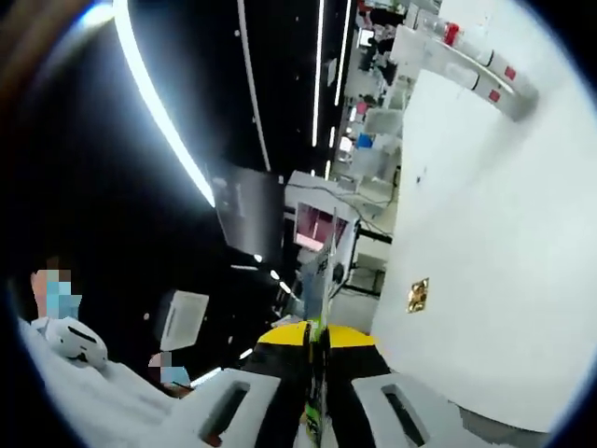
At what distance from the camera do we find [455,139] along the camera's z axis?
302 mm

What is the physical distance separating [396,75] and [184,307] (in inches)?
151.33

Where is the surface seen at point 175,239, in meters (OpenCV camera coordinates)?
(-1.780, 0.072, 2.162)

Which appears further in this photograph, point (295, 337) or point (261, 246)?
point (261, 246)

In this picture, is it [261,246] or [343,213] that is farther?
[261,246]

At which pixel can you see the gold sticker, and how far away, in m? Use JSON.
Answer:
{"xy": [418, 294], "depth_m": 0.334}

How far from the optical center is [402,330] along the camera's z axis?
33.6 centimetres

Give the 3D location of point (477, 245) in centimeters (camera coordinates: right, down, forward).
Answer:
(22.7, 1.5, 20.0)

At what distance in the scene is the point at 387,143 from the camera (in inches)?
91.58

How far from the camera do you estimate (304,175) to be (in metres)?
5.02

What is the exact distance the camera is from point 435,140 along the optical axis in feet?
1.38

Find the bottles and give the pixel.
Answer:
[480, 67]

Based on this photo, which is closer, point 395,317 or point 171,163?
point 395,317

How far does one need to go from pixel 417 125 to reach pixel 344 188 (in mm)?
3406

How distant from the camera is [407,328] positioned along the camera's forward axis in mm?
322

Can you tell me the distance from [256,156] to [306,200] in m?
3.08

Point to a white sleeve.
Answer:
[75,397]

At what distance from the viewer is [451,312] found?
0.696ft

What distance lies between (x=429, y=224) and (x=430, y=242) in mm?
47

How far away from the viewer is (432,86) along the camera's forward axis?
454 mm
